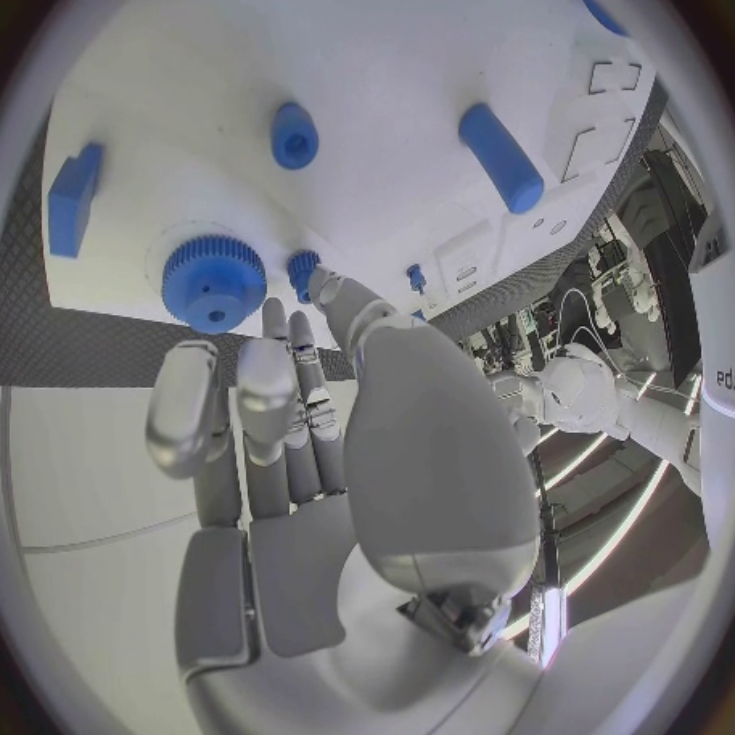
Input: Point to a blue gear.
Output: (213, 279)
